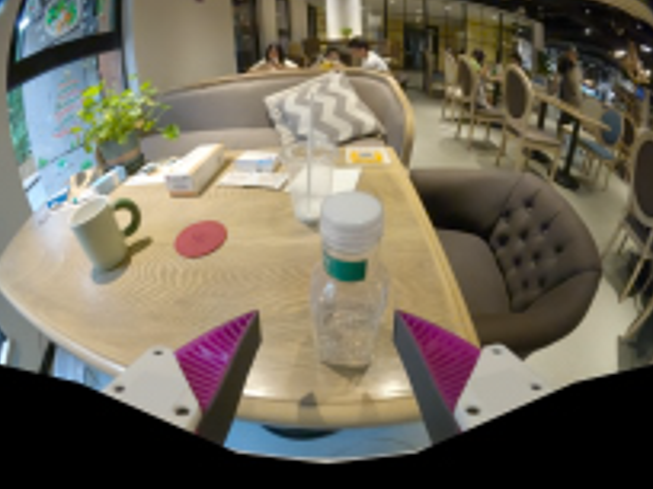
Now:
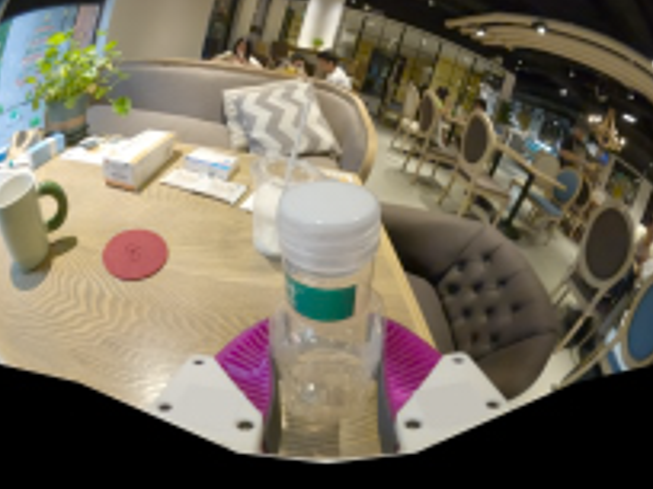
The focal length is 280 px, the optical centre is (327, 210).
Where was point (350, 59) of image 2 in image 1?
[383, 40]
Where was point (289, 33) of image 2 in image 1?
[317, 28]
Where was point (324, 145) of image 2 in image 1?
[368, 127]
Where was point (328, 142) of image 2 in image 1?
[370, 124]
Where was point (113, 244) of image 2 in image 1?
[182, 235]
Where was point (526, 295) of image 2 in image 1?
[567, 235]
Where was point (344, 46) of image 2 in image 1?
[373, 29]
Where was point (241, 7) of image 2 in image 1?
[262, 16]
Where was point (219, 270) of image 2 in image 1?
[268, 238]
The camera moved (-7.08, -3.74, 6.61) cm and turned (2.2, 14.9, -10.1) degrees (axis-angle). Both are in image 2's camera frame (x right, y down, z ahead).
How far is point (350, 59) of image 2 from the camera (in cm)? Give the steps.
Same point in image 1: (383, 40)
Lens distortion: too large to triangulate
Depth: about 553.2 cm
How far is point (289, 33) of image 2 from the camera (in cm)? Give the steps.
Same point in image 1: (317, 28)
Lens distortion: too large to triangulate
Depth: about 545.2 cm
